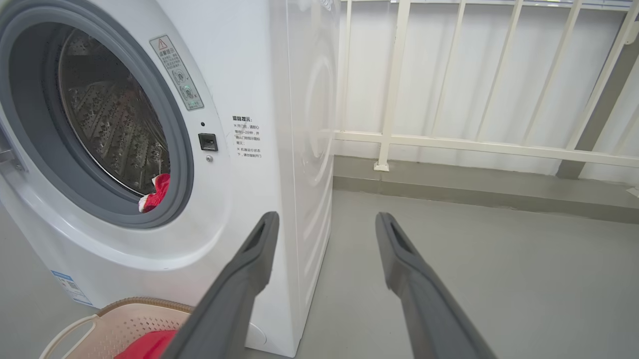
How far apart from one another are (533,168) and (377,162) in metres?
0.811

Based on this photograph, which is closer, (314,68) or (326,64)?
(314,68)

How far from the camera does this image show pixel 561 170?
1233 mm

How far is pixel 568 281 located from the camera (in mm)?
724

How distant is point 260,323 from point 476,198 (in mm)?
1064

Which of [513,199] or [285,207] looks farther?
[513,199]

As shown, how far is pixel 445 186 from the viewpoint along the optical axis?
1114mm

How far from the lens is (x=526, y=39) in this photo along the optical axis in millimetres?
966

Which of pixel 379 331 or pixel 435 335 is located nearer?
pixel 435 335

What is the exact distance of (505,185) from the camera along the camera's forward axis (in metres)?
1.126

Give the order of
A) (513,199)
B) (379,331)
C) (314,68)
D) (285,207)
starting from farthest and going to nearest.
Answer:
(513,199)
(379,331)
(314,68)
(285,207)

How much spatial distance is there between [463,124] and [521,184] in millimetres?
395

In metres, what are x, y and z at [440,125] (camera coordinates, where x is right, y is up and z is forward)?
(0.599, 0.365, 1.195)

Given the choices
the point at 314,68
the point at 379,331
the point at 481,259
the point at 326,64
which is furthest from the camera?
the point at 481,259

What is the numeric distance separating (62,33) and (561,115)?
1.704 meters

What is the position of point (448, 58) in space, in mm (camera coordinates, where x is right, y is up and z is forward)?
(572, 627, 1062)

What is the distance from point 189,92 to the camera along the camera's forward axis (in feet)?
0.941

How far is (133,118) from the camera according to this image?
68.3 centimetres

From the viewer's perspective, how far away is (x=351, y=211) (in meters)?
1.064

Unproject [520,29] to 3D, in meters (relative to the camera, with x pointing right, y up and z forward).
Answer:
(0.834, 0.704, 0.958)

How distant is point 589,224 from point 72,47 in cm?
172.7

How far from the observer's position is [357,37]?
1.100 metres

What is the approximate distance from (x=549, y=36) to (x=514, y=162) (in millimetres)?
575
